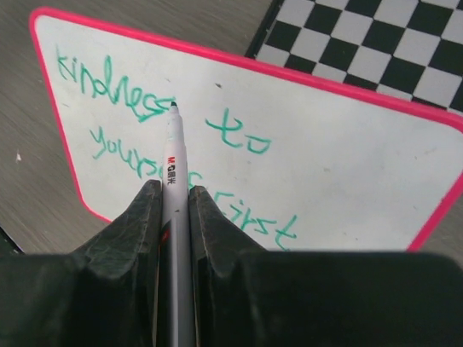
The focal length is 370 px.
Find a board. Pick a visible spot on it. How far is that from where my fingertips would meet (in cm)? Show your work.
Where the fingertips would meet: at (176, 192), depth ≈ 14.9 cm
Board: at (335, 165), depth ≈ 24.9 cm
Forward = object depth - fingertip depth = 24.9 - 14.9 = 10.0 cm
Right of the fingertips ≈ 10.5 cm
Down from the fingertips ≈ -0.5 cm
Straight-line distance = √(forward² + right² + down²) = √(10.0² + 10.5² + (-0.5)²) = 14.5 cm
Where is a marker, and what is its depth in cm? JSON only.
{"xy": [176, 319], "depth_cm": 8.8}
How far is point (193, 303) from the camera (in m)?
0.09
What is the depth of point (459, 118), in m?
0.19
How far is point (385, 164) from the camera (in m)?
0.23
